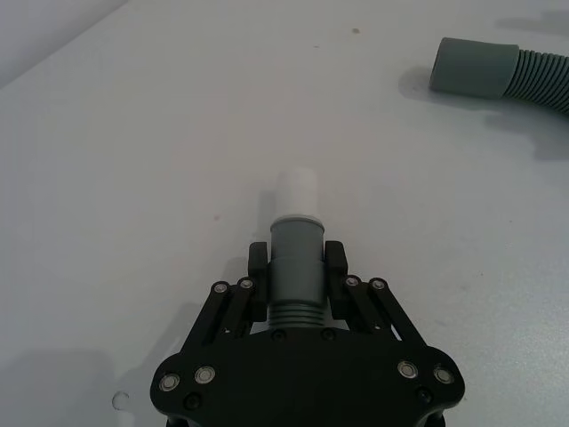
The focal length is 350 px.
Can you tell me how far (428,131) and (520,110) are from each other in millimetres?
60

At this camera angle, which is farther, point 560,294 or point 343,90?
point 343,90

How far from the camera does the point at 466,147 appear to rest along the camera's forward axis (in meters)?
0.193

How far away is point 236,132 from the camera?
0.204 m

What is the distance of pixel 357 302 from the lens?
12.9 cm

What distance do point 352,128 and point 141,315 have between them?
0.478 feet

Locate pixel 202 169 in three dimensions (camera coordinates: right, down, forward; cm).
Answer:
(-4.5, -2.5, 19.4)

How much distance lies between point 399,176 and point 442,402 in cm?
11.9

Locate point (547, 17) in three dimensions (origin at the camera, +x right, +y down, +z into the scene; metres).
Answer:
(0.189, -0.141, 0.249)

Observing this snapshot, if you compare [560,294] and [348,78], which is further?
[348,78]

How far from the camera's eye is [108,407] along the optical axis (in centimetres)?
14.1

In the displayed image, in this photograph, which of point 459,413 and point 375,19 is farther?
point 375,19

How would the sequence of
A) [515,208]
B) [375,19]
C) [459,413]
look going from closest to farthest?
[459,413] < [515,208] < [375,19]

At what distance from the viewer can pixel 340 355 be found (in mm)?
97

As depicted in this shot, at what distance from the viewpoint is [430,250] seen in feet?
0.530

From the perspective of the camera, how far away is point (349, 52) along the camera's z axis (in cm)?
23.0

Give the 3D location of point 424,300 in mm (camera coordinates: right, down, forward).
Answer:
(61, 37, 151)

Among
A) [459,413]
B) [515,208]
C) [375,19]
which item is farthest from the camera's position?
[375,19]

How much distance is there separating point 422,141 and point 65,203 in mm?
199

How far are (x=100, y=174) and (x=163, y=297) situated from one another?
0.084 metres

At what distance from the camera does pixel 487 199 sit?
0.579ft

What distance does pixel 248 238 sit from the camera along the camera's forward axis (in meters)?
0.175

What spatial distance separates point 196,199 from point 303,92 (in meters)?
0.093
